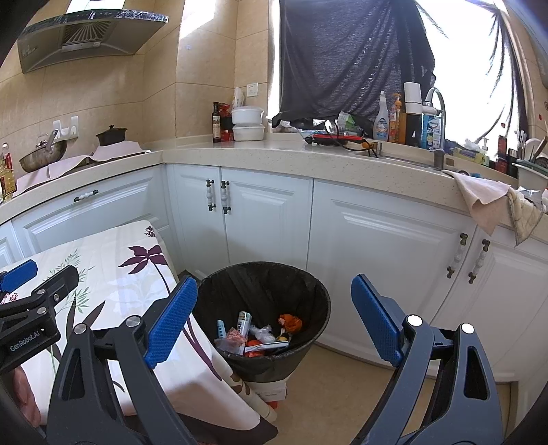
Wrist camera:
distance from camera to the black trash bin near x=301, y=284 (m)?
Somewhere near 0.462 m.
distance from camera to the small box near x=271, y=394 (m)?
Somewhere near 0.412 m.
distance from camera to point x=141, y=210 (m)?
Somewhere near 0.845 m.
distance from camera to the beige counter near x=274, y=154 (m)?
Somewhere near 0.531 m.
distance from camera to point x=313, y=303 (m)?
Somewhere near 0.429 m.
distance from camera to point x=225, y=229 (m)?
Somewhere near 0.794 m.
